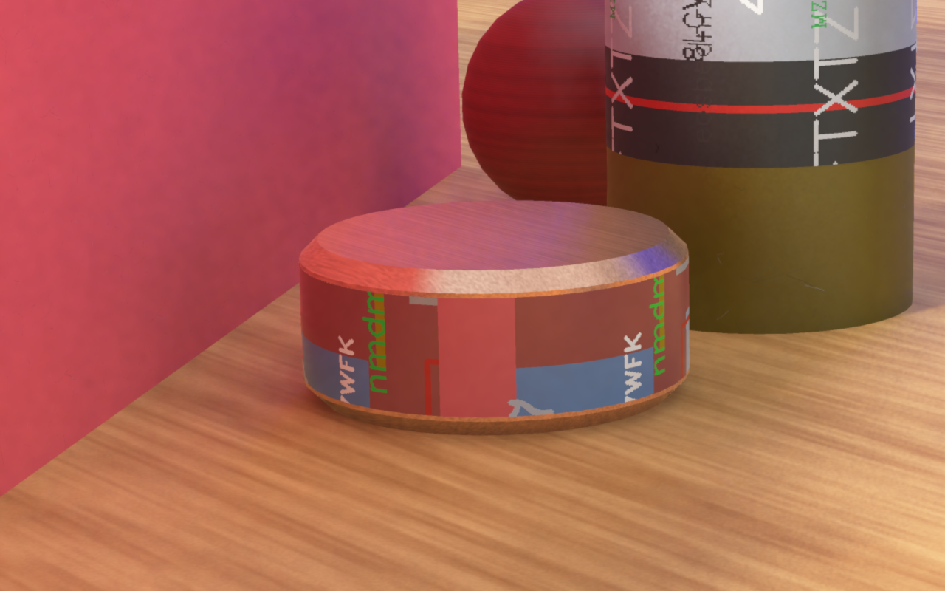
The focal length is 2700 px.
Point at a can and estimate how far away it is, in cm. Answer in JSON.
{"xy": [495, 316], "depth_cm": 55.0}
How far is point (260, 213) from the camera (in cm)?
67.7
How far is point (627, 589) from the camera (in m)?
0.463
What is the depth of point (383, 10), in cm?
78.1
